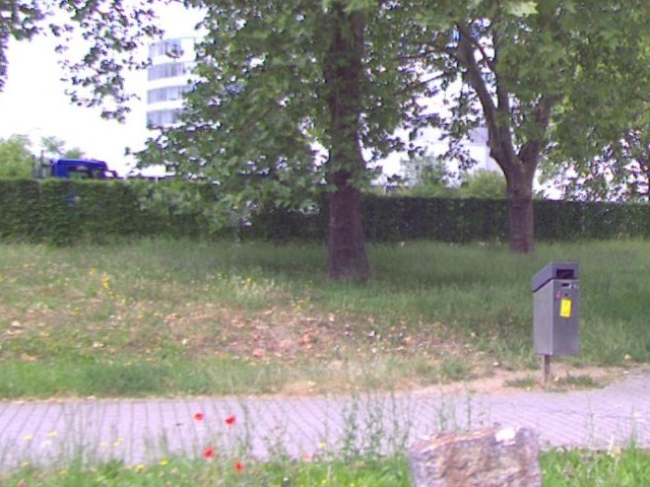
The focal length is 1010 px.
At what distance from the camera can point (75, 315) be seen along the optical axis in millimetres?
11019

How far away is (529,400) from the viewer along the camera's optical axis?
27.7ft

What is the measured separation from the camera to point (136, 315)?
37.0ft

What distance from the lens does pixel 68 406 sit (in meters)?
8.04

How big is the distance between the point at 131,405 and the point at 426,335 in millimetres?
4612

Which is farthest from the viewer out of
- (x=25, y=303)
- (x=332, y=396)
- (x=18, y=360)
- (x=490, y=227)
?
(x=490, y=227)

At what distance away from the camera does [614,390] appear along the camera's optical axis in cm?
901

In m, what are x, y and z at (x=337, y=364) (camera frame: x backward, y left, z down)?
(-10.02, -0.15, 1.15)

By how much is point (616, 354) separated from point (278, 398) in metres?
4.35

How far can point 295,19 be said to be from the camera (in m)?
14.2

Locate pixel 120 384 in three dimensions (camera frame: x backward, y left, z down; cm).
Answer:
(-882, 168, 114)

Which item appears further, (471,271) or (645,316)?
(471,271)

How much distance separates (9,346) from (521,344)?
211 inches

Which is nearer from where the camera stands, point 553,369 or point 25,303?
point 553,369

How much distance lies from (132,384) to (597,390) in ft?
13.4

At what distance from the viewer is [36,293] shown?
1222 cm

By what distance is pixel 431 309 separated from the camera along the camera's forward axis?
511 inches

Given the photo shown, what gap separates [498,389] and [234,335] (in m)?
3.39

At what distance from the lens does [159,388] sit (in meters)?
8.90

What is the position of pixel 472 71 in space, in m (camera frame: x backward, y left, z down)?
(-26.73, -3.99, -4.44)

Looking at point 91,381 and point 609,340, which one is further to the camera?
point 609,340

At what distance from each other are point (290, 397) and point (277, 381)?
67 cm

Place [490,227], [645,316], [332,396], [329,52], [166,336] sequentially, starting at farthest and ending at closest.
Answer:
[490,227] > [329,52] > [645,316] > [166,336] > [332,396]
